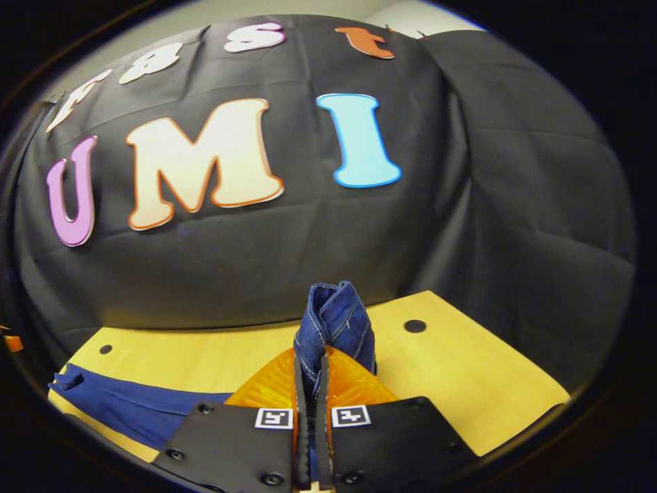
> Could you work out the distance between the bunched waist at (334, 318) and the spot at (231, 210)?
37 cm
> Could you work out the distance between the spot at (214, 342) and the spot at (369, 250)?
47 cm
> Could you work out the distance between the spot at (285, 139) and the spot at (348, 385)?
49 cm
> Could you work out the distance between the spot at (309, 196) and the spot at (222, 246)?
22 cm
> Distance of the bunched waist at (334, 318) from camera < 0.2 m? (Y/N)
Y
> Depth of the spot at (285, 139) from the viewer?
42 cm
